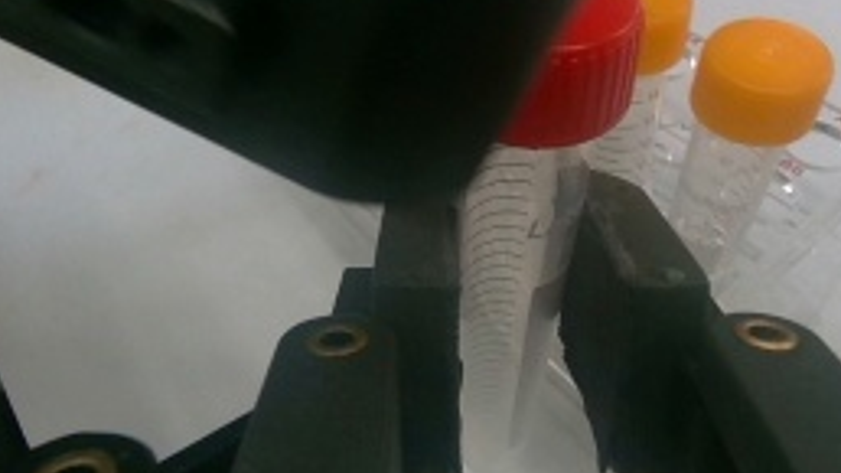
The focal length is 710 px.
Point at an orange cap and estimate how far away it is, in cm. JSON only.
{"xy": [764, 73], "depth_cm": 11.1}
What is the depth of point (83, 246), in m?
0.257
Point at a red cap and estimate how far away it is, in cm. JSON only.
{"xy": [611, 8], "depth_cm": 6.4}
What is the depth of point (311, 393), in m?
0.065
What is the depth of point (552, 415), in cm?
20.7
